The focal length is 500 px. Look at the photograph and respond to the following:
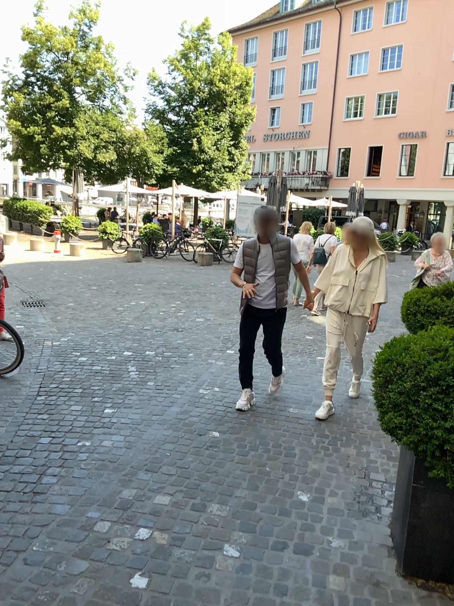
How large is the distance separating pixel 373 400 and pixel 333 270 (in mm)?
1989

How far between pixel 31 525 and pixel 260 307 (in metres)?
2.37

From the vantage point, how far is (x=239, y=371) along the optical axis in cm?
444

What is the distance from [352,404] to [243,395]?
1.03 metres

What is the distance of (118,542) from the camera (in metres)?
2.49

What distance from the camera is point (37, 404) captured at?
13.9 ft

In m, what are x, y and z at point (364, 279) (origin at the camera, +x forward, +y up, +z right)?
(4.23, 0.18, 1.14)

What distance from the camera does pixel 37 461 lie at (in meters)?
3.28

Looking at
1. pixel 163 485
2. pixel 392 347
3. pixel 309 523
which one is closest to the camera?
pixel 392 347

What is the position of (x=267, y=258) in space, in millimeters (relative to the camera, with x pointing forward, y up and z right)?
(4199, 359, 327)

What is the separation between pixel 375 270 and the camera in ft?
13.9

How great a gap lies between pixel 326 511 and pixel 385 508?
14.0 inches

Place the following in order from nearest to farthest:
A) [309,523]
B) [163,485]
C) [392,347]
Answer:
1. [392,347]
2. [309,523]
3. [163,485]

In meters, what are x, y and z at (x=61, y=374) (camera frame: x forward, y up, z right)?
(4.98, -0.72, -1.65)

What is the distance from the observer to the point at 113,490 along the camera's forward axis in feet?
9.72

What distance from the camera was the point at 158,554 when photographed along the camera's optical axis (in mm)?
2412

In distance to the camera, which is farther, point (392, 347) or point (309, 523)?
point (309, 523)

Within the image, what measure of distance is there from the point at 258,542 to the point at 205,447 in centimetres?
112

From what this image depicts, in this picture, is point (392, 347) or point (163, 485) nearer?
point (392, 347)

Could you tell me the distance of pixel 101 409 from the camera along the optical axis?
419cm

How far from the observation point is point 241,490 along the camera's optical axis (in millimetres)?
3043

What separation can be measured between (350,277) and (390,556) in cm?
233
